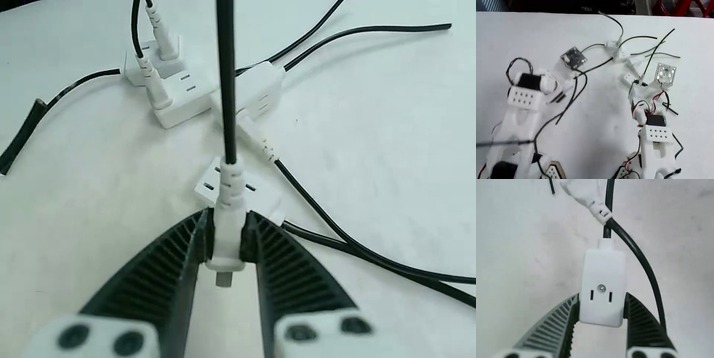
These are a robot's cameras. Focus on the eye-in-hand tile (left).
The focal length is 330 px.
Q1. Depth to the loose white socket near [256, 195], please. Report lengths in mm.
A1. I'd say 192 millimetres.

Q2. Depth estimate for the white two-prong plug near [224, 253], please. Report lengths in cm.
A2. That's 13.3 centimetres.

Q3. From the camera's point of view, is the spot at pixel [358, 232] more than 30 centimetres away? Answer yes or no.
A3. no

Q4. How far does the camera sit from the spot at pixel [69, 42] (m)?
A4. The camera is 0.308 metres from the spot at pixel [69, 42].

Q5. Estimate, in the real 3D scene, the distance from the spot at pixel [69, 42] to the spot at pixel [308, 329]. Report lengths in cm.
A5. Close to 33.1 centimetres.

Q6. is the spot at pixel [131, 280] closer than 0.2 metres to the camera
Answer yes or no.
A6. yes

